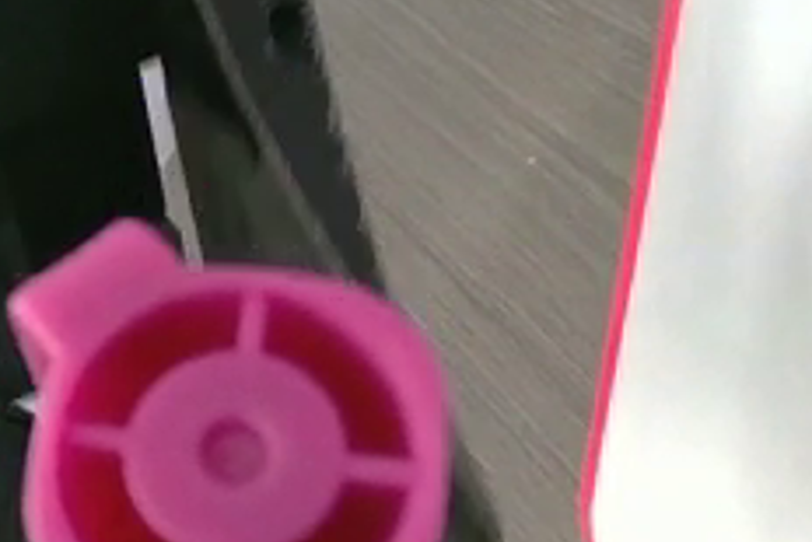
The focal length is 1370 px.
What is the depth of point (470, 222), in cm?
55.9
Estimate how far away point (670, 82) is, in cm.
32.8
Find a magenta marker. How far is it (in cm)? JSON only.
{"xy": [239, 466], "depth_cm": 6.9}
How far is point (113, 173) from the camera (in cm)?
22.2
